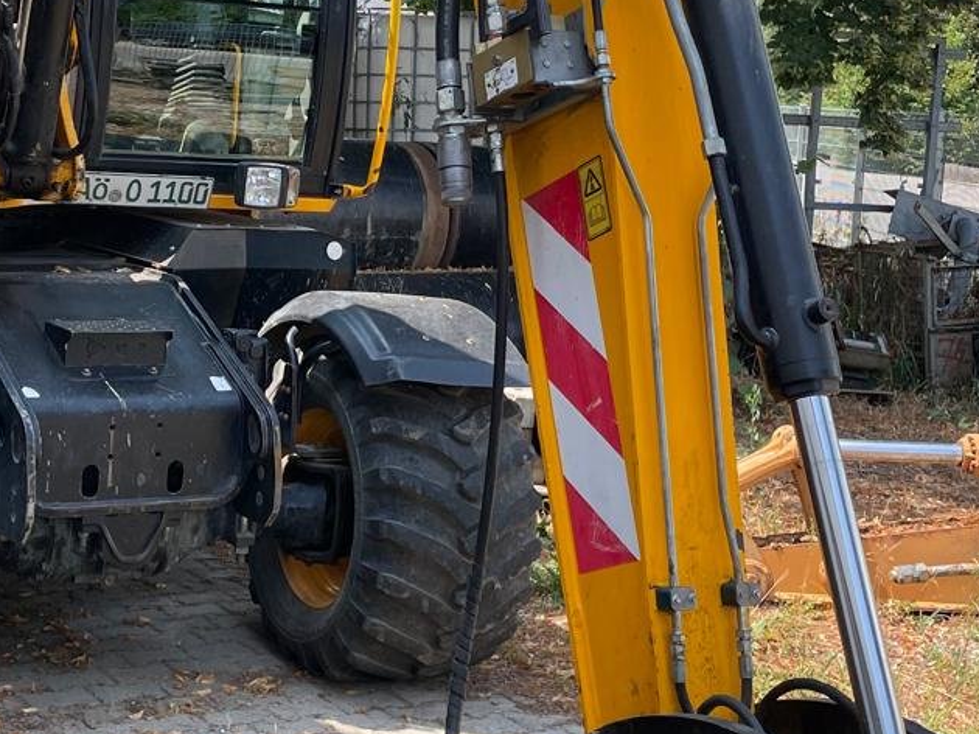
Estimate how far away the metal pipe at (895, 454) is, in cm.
621.9
